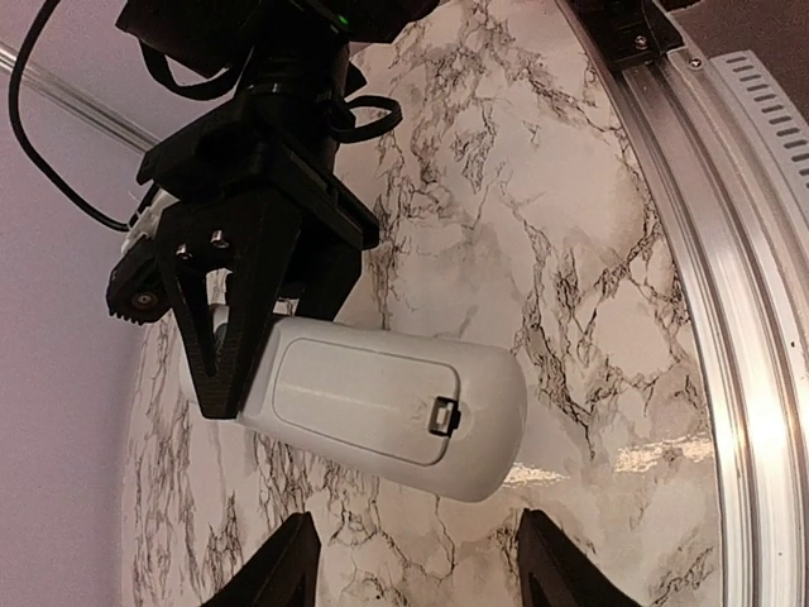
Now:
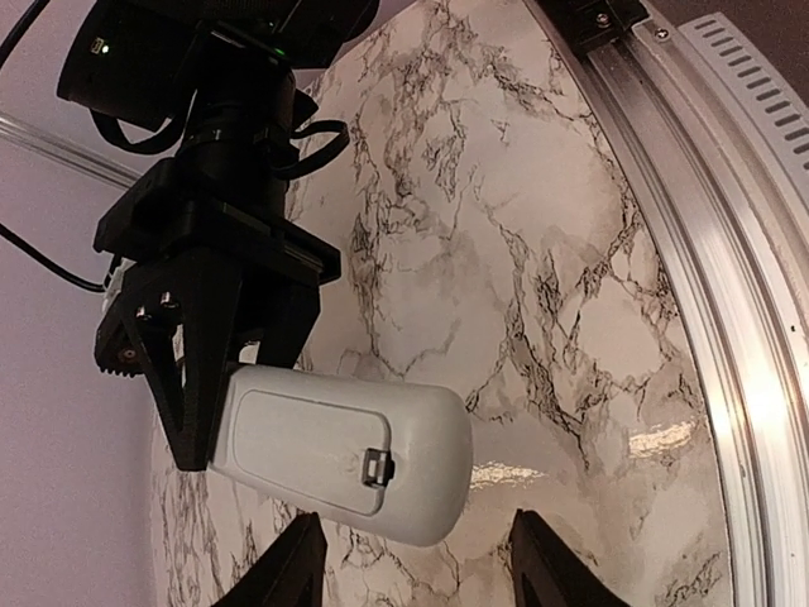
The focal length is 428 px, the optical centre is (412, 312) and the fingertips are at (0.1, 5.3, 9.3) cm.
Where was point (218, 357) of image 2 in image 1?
[267, 301]
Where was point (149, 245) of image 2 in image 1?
[205, 182]
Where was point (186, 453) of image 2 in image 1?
[217, 399]
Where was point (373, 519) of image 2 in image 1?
[432, 468]
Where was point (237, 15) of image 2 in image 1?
out of view
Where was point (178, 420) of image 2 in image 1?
[209, 365]
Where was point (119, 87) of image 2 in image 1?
[182, 27]
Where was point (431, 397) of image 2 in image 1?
[496, 356]
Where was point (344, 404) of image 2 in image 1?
[409, 355]
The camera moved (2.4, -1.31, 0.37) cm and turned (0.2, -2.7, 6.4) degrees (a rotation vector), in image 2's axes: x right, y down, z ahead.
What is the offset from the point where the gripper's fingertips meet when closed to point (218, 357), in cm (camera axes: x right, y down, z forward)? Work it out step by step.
In image 1: (267, 301)
Lens distortion: too large to triangulate
Depth ≈ 13.5 cm
Right of the camera ≈ -6.6 cm
Down from the camera ≈ 1.5 cm
From the fingertips = (right, down, depth) − fingertips = (-6.6, 1.5, 13.5) − (0.1, 5.3, 9.3) = (-6.7, -3.8, 4.2) cm
If I closed now, would that point be between the fingertips? no
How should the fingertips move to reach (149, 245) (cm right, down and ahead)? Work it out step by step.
In image 1: (205, 182)
Lens distortion: too large to triangulate
Depth ≈ 13.8 cm
Right of the camera ≈ -9.8 cm
Down from the camera ≈ -2.5 cm
From the fingertips = (right, down, depth) − fingertips = (-9.8, -2.5, 13.8) − (0.1, 5.3, 9.3) = (-9.9, -7.8, 4.5) cm
If I closed now, would that point be between the fingertips? no
